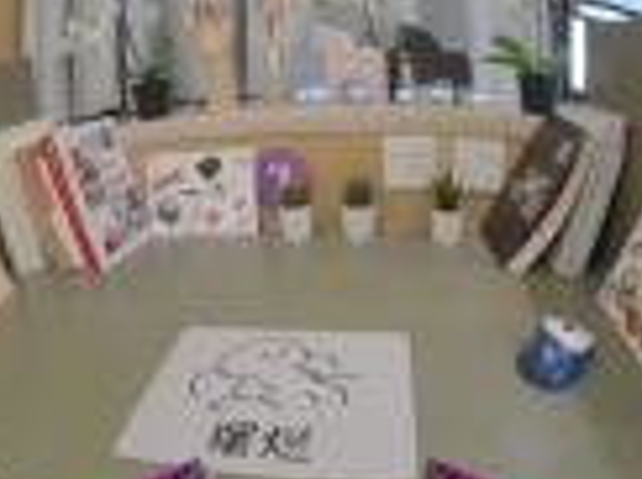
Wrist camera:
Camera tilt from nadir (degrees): 68
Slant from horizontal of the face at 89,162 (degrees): 77
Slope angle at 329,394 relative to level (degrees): 1
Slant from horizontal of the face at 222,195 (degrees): 80
